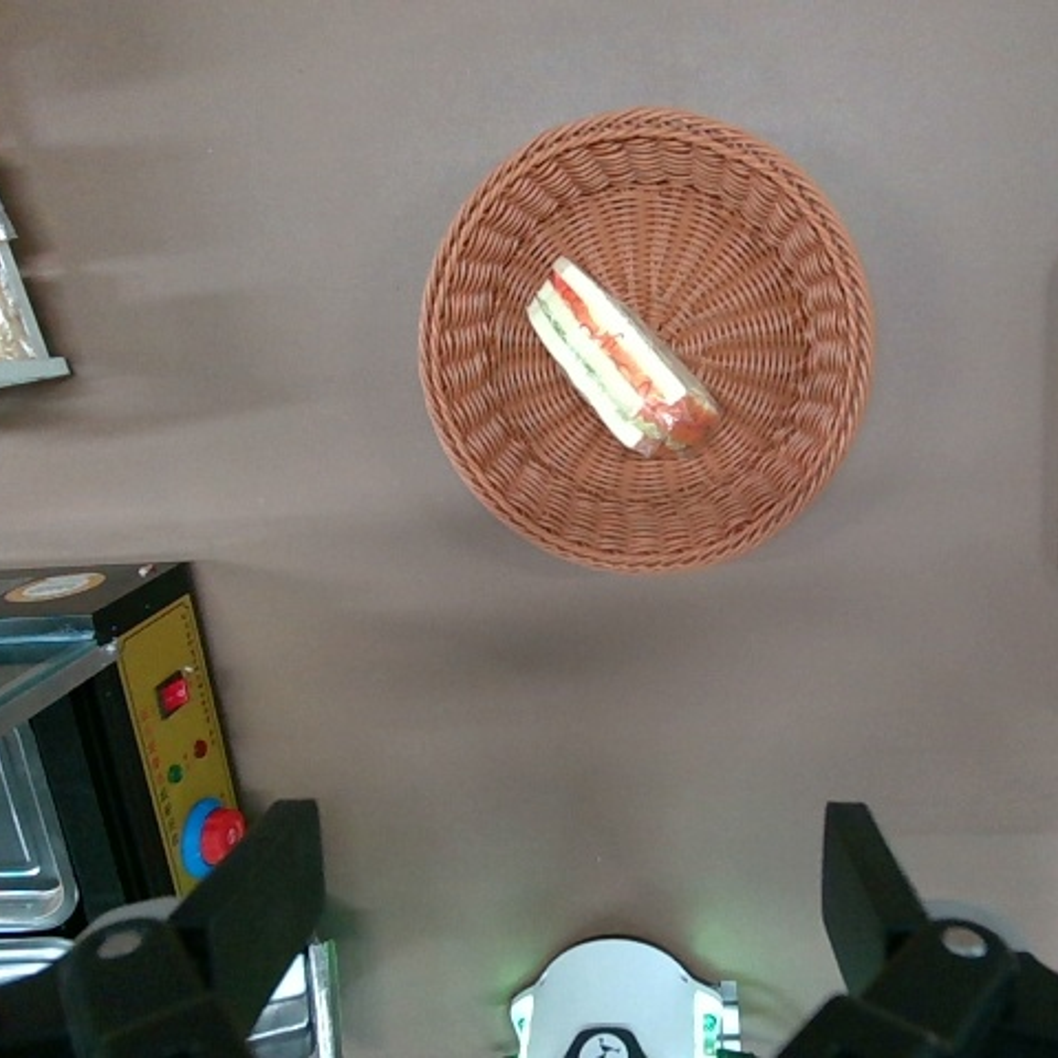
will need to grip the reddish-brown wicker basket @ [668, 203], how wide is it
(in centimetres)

29.0 cm

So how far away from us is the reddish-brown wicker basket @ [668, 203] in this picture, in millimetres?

564 mm

